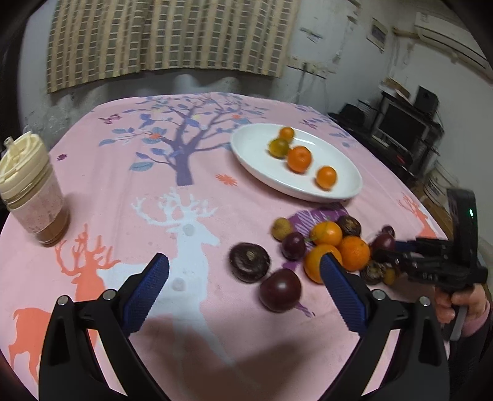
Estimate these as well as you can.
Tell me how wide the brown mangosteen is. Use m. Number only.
0.040
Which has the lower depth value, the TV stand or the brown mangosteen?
brown mangosteen
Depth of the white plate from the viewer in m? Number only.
0.357
